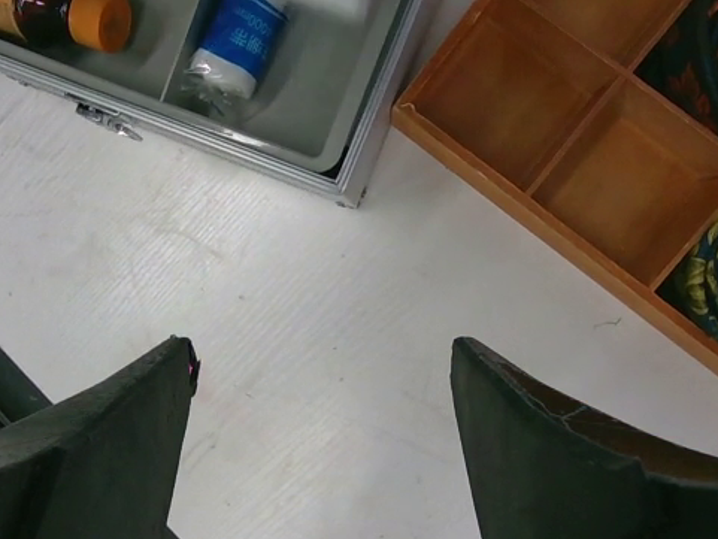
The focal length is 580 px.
Prompt: how far from the lid seen at (100, 12) are the gripper tips right now
[meters] Number only.
Response: 0.222

